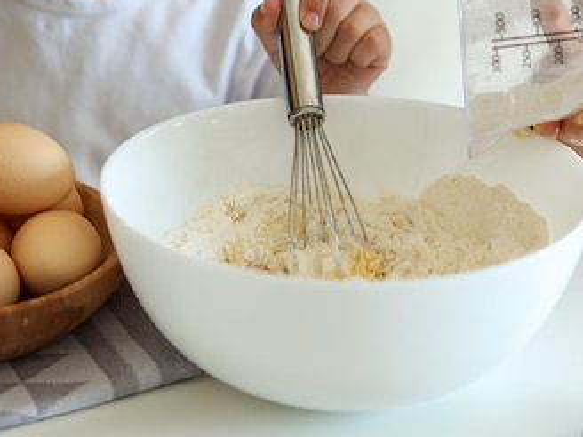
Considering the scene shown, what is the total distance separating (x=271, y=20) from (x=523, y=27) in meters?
0.27

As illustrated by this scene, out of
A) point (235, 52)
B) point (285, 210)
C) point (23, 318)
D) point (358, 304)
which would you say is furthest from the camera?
point (235, 52)

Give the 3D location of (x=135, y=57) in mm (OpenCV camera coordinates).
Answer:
(-187, -193, 1403)

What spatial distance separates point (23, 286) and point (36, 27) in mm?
702

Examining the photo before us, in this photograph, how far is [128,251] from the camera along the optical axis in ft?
2.20

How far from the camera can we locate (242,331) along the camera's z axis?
63 cm

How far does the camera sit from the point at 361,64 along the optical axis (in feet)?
3.50

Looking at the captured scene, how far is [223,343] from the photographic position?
65 centimetres

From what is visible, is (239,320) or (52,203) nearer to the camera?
(239,320)

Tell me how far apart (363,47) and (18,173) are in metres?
0.38

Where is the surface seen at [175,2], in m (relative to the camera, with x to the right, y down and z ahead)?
(-0.14, -0.26, 1.41)

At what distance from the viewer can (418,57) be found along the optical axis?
4.96 ft

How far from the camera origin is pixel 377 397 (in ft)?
2.16

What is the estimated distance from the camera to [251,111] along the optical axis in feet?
2.85

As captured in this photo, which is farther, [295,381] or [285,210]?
[285,210]

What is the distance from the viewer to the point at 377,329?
0.61 m

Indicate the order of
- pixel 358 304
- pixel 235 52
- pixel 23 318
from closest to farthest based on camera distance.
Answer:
1. pixel 358 304
2. pixel 23 318
3. pixel 235 52

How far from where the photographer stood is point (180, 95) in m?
1.40

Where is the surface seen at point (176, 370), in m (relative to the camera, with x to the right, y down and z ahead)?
(-0.07, 0.10, 0.74)

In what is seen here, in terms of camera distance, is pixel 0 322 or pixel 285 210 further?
pixel 285 210

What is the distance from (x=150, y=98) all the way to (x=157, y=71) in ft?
0.11

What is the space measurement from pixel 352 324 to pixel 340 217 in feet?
0.84

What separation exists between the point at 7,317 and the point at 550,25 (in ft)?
1.24
